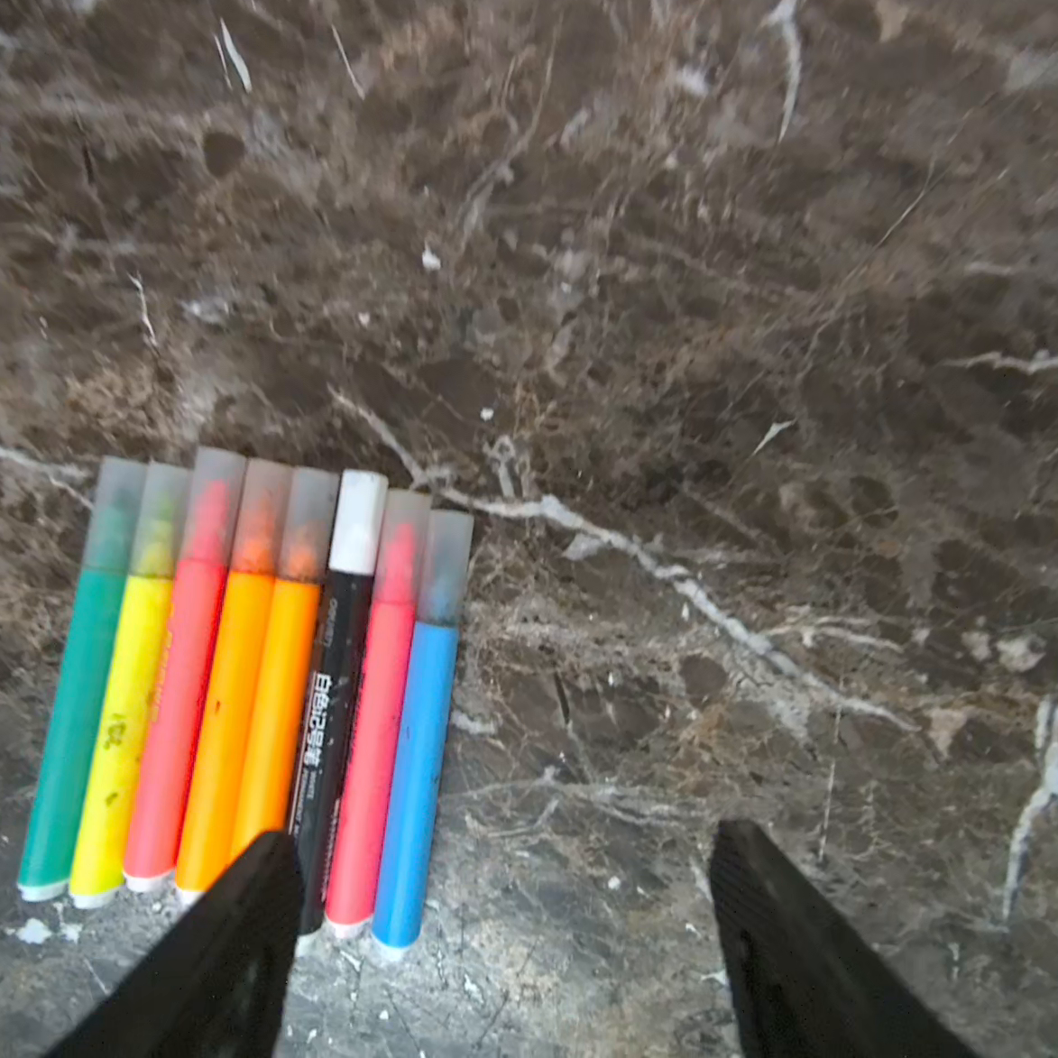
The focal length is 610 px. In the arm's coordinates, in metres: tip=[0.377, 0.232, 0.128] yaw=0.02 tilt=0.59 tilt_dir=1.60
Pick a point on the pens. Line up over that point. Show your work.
Pens: pixel (243, 686)
Spot straight below the gripper: (510, 716)
Error right in the picture ≈ -0.088 m
Error up in the picture ≈ 0.010 m
Picture right, in the arm's axes = (cos(yaw), sin(yaw)) = (cos(0.02), sin(0.02)) = (1.000, 0.020)
Picture up, in the arm's axes = (-sin(yaw), cos(yaw)) = (-0.020, 1.000)
Move = error right · picture right + error up · picture up = -0.088 · (1.000, 0.020) + 0.010 · (-0.020, 1.000) = (-0.088, 0.008) m
Goal = tip + move = (0.377, 0.232) + (-0.088, 0.008) = (0.289, 0.240) m
Distance to move = √((-0.088)² + 0.008²) = 0.088 m
Lined up to begin with (within 0.02 m)? 0.088 ≥ 0.02, so no
